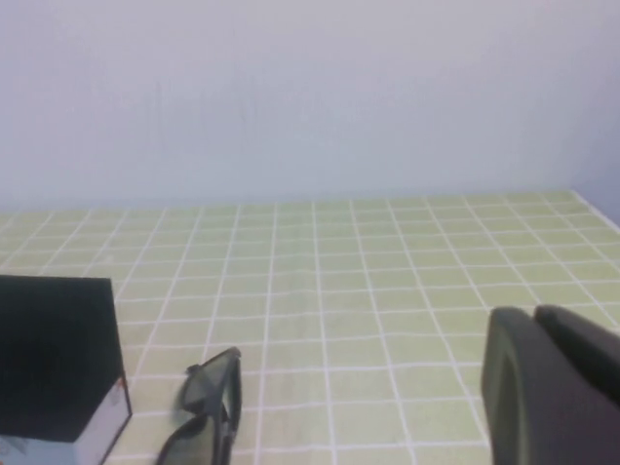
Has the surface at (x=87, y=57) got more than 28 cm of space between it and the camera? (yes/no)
Yes
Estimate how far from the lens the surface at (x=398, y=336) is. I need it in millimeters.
That's 489 mm.
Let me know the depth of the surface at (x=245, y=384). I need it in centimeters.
The depth is 43.9 cm.
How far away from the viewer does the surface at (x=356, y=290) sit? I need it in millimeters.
It's 564 mm away.
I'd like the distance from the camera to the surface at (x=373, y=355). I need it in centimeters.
46.7 cm from the camera.
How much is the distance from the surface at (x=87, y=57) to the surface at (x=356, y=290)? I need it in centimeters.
Roughly 41.5 cm.
